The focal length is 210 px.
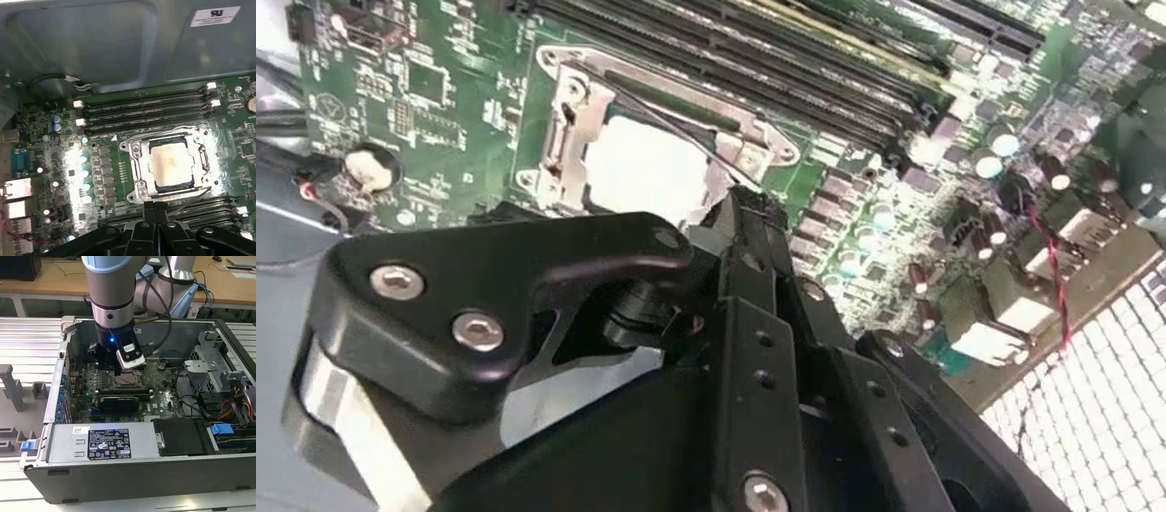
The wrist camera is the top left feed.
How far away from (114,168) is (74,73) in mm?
105

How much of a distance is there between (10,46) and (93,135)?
116 mm

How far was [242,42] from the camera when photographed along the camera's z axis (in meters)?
0.178

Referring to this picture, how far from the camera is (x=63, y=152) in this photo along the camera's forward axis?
0.766 feet

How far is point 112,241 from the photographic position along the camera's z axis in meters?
0.102

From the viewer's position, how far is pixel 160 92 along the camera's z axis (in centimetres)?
24.6

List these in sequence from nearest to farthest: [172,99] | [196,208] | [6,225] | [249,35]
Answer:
[249,35] → [6,225] → [196,208] → [172,99]

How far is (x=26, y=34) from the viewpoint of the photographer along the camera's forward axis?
13.9 centimetres

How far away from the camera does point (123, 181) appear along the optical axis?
22.7 centimetres

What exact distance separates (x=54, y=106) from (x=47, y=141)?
1.56 inches

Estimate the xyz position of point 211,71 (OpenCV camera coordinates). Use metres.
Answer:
(0.095, -0.063, 0.233)

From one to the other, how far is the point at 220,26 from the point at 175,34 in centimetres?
3.4

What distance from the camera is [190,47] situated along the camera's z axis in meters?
0.177

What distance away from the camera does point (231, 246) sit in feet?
0.306

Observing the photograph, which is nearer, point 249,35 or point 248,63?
point 249,35

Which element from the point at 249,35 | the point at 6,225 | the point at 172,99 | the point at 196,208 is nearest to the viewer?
the point at 249,35

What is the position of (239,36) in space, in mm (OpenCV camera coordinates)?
(92, -76, 169)

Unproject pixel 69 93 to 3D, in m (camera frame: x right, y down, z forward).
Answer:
(-0.063, -0.037, 0.235)

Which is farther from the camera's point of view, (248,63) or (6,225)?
(248,63)

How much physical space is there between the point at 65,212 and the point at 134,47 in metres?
0.176

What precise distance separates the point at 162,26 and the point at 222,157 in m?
0.158

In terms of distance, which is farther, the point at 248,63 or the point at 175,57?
the point at 248,63

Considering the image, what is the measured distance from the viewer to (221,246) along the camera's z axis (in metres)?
0.097
